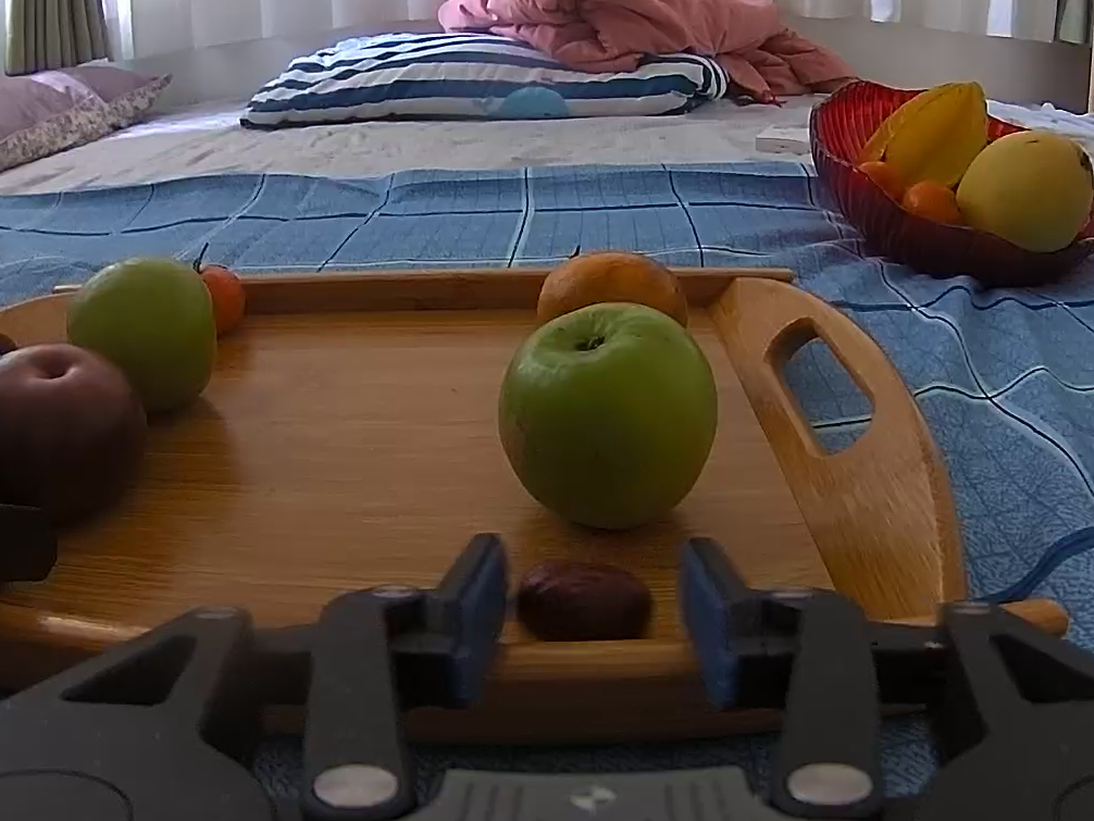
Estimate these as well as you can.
Would pushing the red apple located at (52, 423) away from the green apple located at (608, 394) send it rightward in this image? no
Does the green apple located at (608, 394) sit sideways between the red apple located at (52, 423) and the image's left edge? no
Someone facing the camera is told to glance toward the wooden tray located at (336, 457). With 12 o'clock straight ahead, should they glance nearer 9 o'clock or 3 o'clock? 3 o'clock
